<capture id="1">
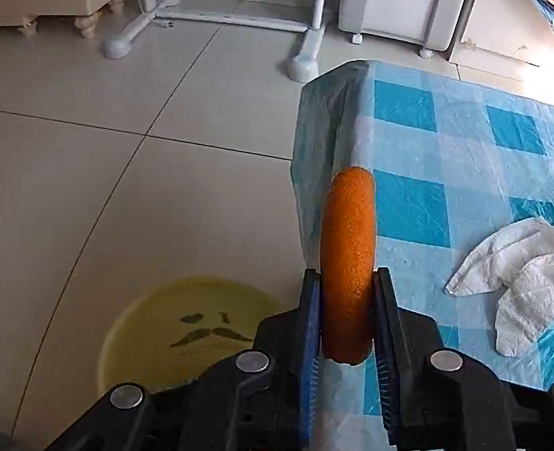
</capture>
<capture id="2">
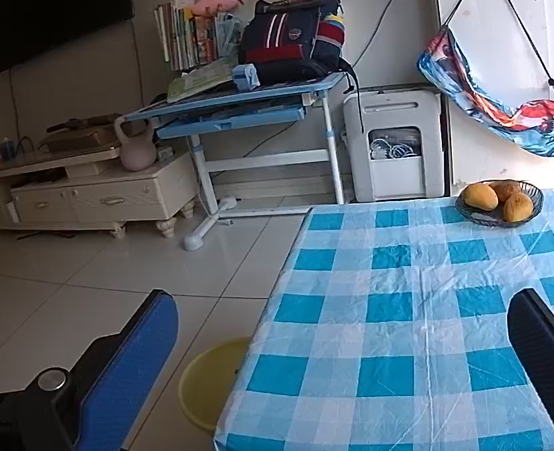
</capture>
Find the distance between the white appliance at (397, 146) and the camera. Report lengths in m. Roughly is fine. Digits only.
1.49

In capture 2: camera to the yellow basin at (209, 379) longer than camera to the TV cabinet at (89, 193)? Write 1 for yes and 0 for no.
0

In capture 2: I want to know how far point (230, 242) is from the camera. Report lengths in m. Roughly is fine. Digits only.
1.65

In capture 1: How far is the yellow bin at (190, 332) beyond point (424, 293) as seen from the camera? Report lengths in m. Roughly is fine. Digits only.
0.27

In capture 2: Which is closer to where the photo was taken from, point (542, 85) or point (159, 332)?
point (159, 332)

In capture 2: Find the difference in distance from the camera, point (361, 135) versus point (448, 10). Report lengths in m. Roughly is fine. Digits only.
0.29

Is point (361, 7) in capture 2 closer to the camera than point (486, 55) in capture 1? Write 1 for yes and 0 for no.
0

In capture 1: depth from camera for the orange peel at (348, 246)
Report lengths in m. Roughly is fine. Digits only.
0.12

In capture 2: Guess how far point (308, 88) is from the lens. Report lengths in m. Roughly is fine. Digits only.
1.17

